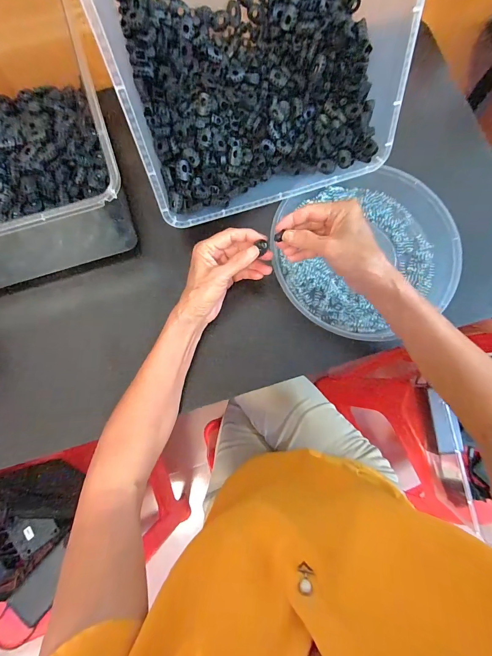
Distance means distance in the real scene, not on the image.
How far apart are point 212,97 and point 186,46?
5.3 cm

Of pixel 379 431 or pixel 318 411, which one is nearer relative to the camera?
pixel 318 411

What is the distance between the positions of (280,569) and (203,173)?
40.9 centimetres

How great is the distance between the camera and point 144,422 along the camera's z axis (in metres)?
0.334

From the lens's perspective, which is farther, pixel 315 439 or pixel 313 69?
pixel 315 439

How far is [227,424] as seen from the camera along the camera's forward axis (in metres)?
0.583

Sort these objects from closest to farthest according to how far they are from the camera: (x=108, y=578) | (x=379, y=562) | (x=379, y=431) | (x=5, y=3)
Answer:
1. (x=379, y=562)
2. (x=108, y=578)
3. (x=5, y=3)
4. (x=379, y=431)

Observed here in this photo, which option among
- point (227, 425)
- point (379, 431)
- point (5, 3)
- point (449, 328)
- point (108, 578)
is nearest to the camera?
point (108, 578)

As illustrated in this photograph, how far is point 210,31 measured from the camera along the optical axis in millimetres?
367

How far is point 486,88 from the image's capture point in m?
0.594

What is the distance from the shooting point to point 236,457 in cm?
56.3

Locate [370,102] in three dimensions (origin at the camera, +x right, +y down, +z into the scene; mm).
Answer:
(150, -272, 377)

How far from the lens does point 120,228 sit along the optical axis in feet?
1.262

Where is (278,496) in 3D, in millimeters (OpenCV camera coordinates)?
(39, 201, 374)

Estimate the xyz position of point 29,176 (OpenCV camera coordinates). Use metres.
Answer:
(-0.241, -0.168, 0.348)

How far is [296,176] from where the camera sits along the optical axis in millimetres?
414

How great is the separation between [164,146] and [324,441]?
1.588 feet

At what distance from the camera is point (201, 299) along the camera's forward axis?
0.351m

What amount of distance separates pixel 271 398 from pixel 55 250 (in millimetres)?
384

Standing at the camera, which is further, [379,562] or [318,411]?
[318,411]

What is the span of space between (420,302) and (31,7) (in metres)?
0.556

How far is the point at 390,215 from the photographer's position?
0.436 meters
